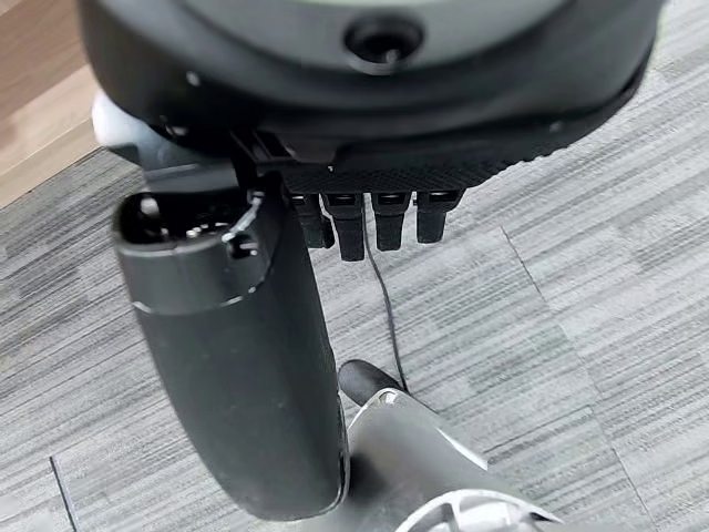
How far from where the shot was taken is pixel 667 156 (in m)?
0.54

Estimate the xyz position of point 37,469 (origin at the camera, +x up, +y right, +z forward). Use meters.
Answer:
(-0.370, -0.609, 0.644)

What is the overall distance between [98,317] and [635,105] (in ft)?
3.35

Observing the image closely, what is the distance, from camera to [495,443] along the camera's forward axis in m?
0.53

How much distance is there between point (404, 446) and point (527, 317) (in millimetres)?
492

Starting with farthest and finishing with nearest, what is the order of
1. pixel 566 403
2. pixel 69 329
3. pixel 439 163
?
pixel 69 329, pixel 566 403, pixel 439 163

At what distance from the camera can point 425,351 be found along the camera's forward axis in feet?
1.83

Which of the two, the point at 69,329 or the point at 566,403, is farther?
the point at 69,329

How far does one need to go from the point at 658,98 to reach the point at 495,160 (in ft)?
2.40

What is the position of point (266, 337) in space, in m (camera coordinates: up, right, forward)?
(-0.011, -0.015, 0.060)

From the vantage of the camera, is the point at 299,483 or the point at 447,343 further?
the point at 447,343

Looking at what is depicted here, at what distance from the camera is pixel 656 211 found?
0.53 meters

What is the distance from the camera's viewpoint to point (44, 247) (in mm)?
669

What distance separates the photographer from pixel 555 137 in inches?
2.28

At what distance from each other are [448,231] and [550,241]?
0.16 m

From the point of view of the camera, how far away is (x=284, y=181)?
0.07 meters

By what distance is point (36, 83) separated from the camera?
61.8 cm

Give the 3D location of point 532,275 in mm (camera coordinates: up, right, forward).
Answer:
(4, 291, 548)

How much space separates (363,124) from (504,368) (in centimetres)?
57.3

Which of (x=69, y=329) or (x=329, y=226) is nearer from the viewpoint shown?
(x=329, y=226)

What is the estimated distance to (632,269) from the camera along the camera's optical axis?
0.53 m

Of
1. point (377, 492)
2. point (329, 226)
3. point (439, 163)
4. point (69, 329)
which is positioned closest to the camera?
point (439, 163)

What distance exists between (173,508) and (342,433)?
0.70 meters
